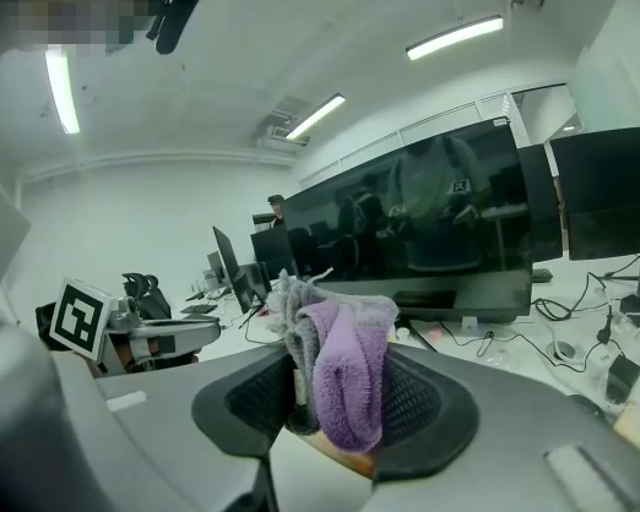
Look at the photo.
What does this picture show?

A gripper holds purple and grey fuzzy cloths in front of a desk with monitors and cables in a white office.

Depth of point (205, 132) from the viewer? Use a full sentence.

Seen from the camera, point (205, 132) lies at a depth of 276 cm.

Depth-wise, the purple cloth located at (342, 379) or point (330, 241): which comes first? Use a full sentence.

Between the purple cloth located at (342, 379) and point (330, 241), the one closer to the camera is the purple cloth located at (342, 379).

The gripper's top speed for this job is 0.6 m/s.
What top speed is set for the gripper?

The gripper's top speed is set to 0.6 m/s.

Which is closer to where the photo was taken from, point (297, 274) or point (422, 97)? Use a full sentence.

The nearer to the camera, of point (297, 274) and point (422, 97), is point (297, 274).

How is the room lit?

Brightly, by ceiling strip lights

